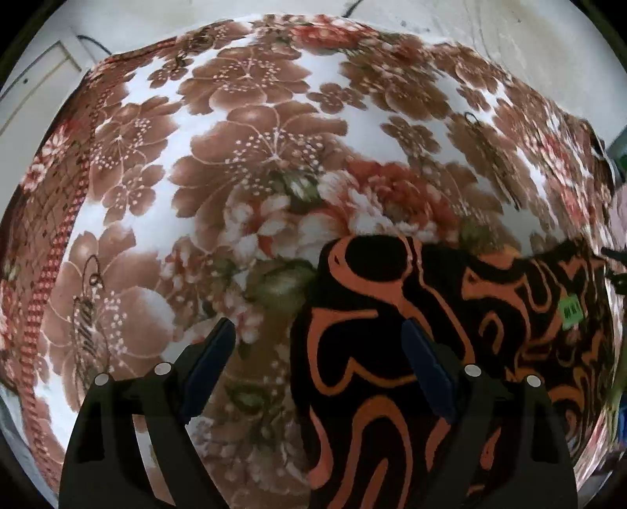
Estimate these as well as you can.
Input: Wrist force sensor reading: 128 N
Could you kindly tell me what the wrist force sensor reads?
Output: The wrist force sensor reads 128 N.
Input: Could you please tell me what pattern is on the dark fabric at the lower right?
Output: It has swirling, curvy orange-brown shapes on a black background.
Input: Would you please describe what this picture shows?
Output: A gripper's dark jaws are in front of a large piece of white and brown flowered fabric, with a black and orange-brown patterned cloth lying on it.
Input: The surface at (x=255, y=336) vs the floral blanket @ (x=243, y=165), which is nearer the lens?
Output: surface at (x=255, y=336)
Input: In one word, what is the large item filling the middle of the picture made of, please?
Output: Fabric
